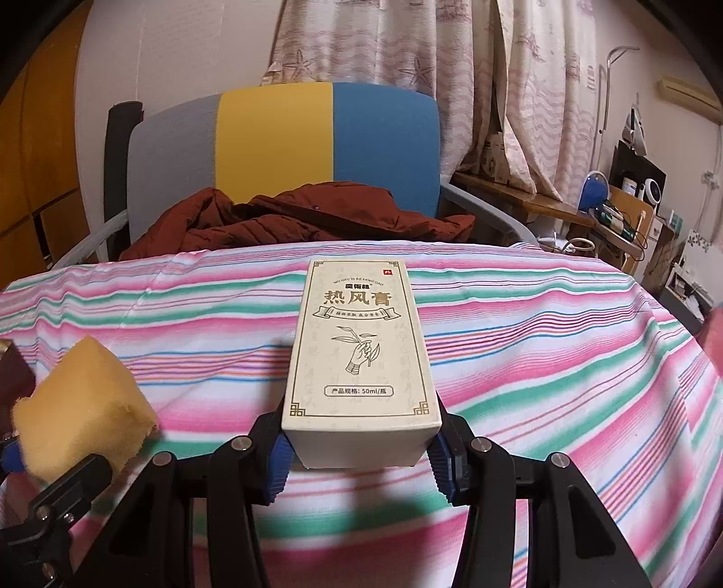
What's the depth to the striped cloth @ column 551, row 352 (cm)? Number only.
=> 21.4
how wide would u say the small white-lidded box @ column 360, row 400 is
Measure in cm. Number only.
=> 5.0
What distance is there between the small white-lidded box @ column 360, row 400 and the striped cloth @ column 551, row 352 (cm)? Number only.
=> 21.8
